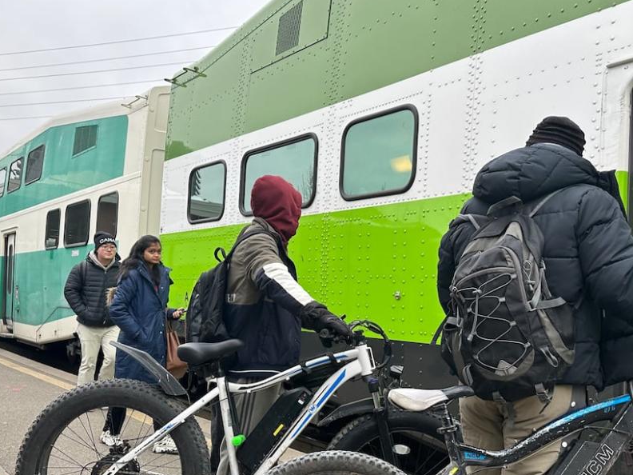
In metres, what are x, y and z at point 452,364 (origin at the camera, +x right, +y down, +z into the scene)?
(0.45, 0.42, 2.50)

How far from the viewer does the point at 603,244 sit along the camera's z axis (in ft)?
7.38

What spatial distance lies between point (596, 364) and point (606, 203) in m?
0.50

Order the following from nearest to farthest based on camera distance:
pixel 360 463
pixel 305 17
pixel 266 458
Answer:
1. pixel 360 463
2. pixel 266 458
3. pixel 305 17

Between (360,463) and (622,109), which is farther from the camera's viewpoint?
(622,109)

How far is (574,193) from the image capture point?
234 centimetres

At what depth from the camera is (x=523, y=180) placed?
2347mm

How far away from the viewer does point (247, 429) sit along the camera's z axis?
3.45m

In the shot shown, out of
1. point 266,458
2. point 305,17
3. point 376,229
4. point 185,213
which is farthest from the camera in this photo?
point 185,213

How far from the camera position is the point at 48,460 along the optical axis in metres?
3.30

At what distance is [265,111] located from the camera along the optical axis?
21.9 ft

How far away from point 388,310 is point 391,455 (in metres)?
1.84

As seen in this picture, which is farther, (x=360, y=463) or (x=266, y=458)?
(x=266, y=458)

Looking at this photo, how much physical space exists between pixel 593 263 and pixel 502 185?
365mm

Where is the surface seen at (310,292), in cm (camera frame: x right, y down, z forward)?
(-4, 40, 563)

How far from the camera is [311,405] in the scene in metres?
3.10

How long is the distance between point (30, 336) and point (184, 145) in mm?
5942

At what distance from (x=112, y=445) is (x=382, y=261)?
222cm

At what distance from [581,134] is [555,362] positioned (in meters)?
0.83

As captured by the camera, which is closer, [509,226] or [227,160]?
[509,226]

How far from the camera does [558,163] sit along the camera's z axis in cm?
237

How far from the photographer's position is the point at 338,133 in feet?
18.3

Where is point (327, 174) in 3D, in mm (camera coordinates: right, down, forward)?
(82, -454, 5646)
